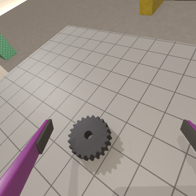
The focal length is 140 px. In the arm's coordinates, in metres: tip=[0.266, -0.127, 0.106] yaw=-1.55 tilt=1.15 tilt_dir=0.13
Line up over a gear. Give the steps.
Gear: at (93, 143)
Spot straight below the gripper: (123, 141)
Offset right in the picture ≈ -0.027 m
Offset up in the picture ≈ -0.003 m
Picture right, in the arm's axes = (cos(yaw), sin(yaw)) = (cos(-1.55), sin(-1.55)) = (0.021, -1.000)
Picture up, in the arm's axes = (-sin(yaw), cos(yaw)) = (1.000, 0.021)
Move = offset right × picture right + offset up × picture up = -0.027 × (0.021, -1.000) + (-0.003) × (1.000, 0.021) = (-0.004, 0.027) m
Target = tip + move = (0.266, -0.127) + (-0.004, 0.027) = (0.262, -0.100) m
Length of the move = √((-0.004)² + 0.027²) = 0.027 m
Lined up to begin with (within 0.02 m)? 0.027 ≥ 0.02, so no
